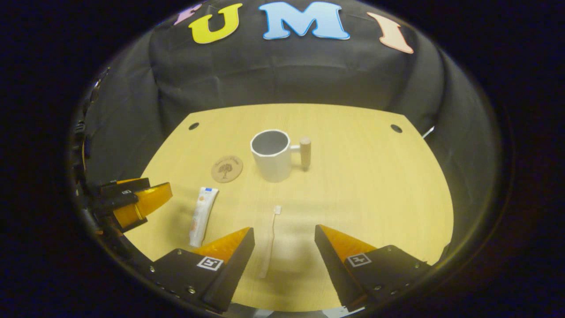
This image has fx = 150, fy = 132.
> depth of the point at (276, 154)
It's about 255 mm away.
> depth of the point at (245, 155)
It's about 397 mm away.
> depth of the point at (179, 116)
It's about 720 mm away.
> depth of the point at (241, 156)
It's about 393 mm away.
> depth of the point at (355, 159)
It's about 356 mm away.
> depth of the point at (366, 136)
It's about 416 mm away.
